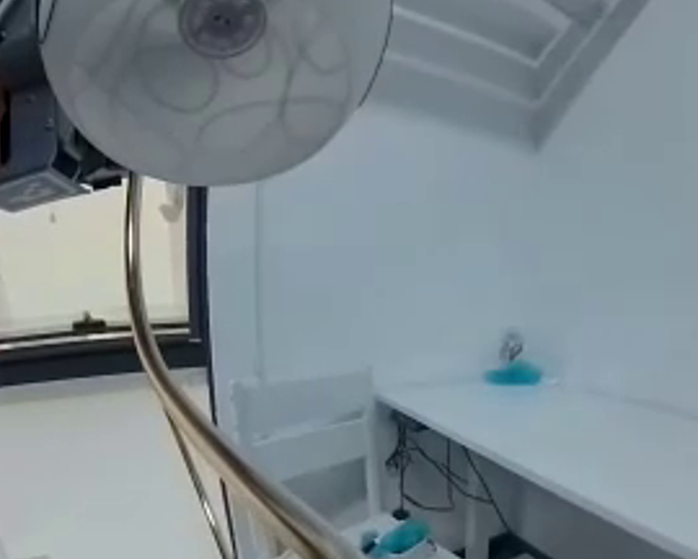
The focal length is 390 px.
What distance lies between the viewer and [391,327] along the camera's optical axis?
111.8 centimetres

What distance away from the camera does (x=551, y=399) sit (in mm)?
919

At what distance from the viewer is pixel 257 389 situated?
0.828 metres

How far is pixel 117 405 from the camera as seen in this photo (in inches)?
45.19

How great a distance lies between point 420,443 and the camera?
1.065 meters

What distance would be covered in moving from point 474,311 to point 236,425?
31.41 inches

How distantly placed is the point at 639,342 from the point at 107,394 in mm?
1595

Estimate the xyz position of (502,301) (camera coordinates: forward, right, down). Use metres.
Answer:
(1.253, 0.510, 0.057)

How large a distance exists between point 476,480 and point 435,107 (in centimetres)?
120.6

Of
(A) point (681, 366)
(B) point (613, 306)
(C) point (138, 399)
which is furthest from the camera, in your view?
(C) point (138, 399)

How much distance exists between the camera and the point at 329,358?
1.053 metres

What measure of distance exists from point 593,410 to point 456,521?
63.0 cm

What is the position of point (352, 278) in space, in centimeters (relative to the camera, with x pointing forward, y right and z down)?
(109.2, 1.0, -0.5)

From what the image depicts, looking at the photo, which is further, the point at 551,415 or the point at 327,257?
the point at 327,257

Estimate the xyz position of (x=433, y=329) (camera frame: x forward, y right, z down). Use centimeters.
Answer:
(116.0, 25.2, 14.6)

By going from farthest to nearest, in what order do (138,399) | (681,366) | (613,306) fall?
1. (138,399)
2. (613,306)
3. (681,366)

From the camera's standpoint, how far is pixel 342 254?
3.572ft

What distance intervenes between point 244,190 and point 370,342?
1.686 feet

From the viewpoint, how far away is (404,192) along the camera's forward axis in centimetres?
116.4

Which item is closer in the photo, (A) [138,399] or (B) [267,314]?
(B) [267,314]

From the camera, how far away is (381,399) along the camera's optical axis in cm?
101.7

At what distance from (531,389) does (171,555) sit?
1.352m

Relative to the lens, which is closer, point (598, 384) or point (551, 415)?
point (551, 415)
